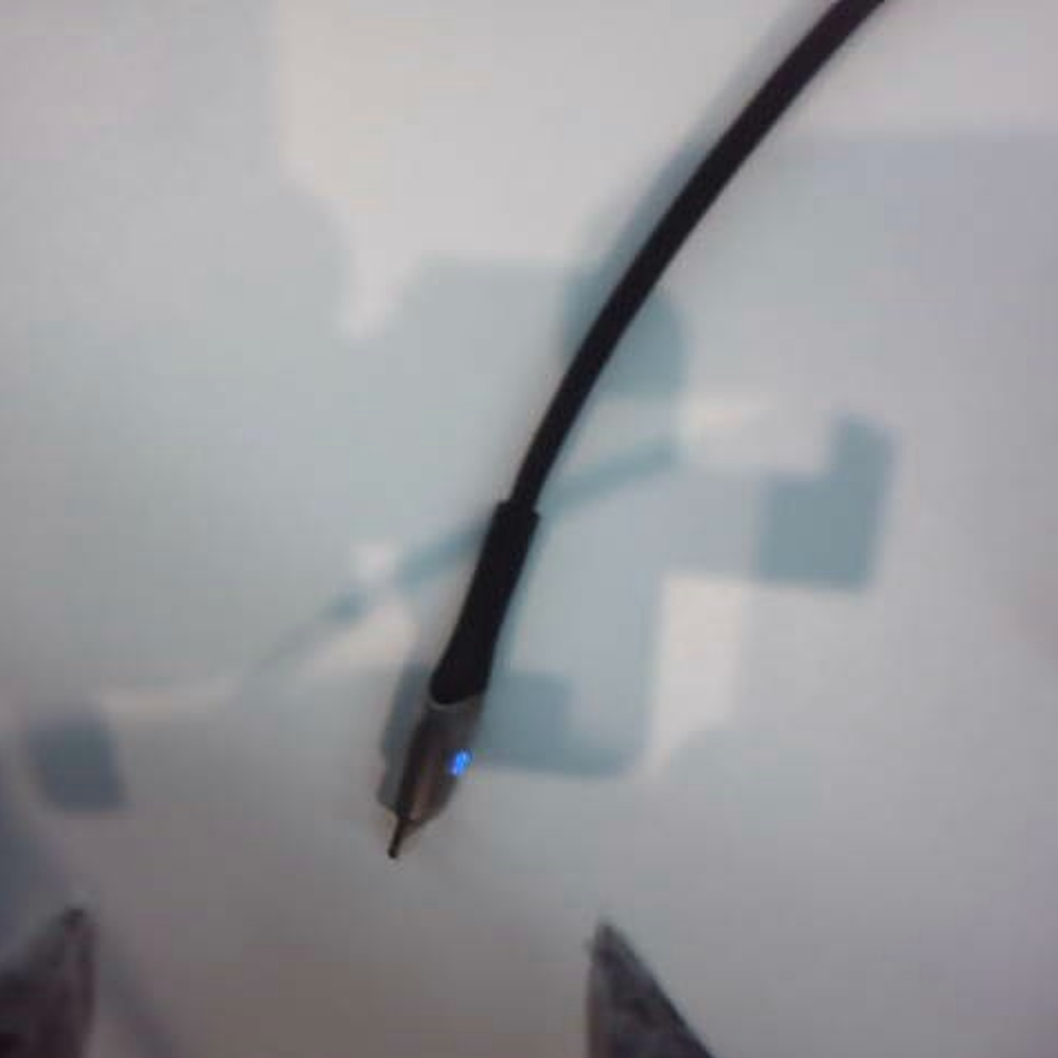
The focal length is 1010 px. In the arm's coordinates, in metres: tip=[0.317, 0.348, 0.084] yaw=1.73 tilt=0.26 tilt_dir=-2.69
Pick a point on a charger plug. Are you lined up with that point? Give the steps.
Charger plug: at (433, 769)
Spot straight below the gripper: (400, 704)
Error right in the image ≈ 0.005 m
Error up in the image ≈ -0.009 m
Image right, in the arm's axes = (cos(yaw), sin(yaw)) = (cos(1.73), sin(1.73)) = (-0.159, 0.987)
Image up, in the arm's axes = (-sin(yaw), cos(yaw)) = (-0.987, -0.159)
Move = error right × image right + error up × image up = 0.005 × (-0.159, 0.987) + (-0.009) × (-0.987, -0.159) = (0.008, 0.006) m
Goal = tip + move = (0.317, 0.348) + (0.008, 0.006) = (0.325, 0.354) m
Distance to move = √(0.008² + 0.006²) = 0.010 m
Lined up (within 0.02 m)? 0.010 < 0.02, so yes
